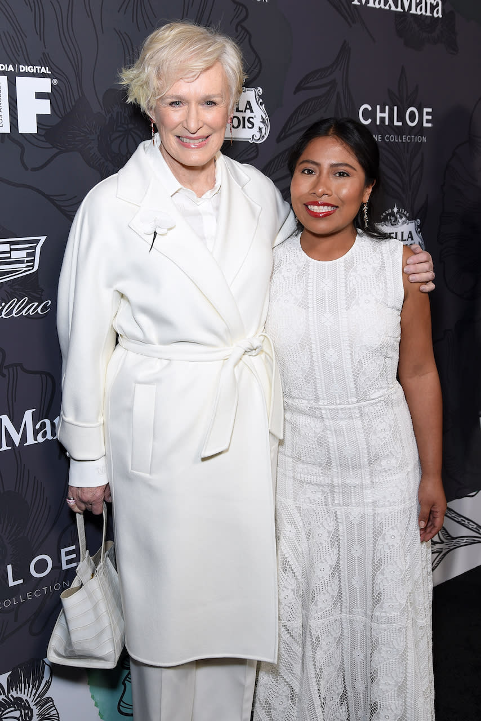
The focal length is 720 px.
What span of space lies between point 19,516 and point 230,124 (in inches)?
48.0

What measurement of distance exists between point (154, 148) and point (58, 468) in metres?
0.91

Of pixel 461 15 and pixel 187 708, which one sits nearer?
pixel 187 708

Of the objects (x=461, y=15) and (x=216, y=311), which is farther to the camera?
(x=461, y=15)

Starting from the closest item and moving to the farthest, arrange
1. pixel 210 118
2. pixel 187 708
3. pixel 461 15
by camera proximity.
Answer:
pixel 210 118 < pixel 187 708 < pixel 461 15

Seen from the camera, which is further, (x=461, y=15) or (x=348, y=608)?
(x=461, y=15)

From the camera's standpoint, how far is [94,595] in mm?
1865

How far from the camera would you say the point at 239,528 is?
1761 mm

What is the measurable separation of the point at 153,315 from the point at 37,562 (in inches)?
33.2

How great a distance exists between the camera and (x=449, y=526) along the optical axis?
2971 millimetres

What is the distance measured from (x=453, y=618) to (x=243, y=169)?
6.25 ft

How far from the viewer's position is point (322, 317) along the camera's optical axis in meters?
1.78

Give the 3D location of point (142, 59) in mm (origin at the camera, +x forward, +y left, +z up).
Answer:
(1639, 224, 687)

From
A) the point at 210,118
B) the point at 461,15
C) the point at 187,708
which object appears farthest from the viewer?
the point at 461,15

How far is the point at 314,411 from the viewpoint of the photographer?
183 cm

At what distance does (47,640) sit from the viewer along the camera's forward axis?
208cm

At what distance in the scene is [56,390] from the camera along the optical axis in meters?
1.95

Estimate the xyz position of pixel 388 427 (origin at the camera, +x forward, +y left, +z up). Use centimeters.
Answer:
(183, -38, -17)

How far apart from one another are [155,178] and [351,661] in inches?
53.7

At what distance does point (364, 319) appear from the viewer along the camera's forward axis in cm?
176

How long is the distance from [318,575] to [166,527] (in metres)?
0.45

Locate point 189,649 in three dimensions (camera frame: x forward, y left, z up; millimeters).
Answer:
(1800, 128, -725)

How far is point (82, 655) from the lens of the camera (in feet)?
6.18
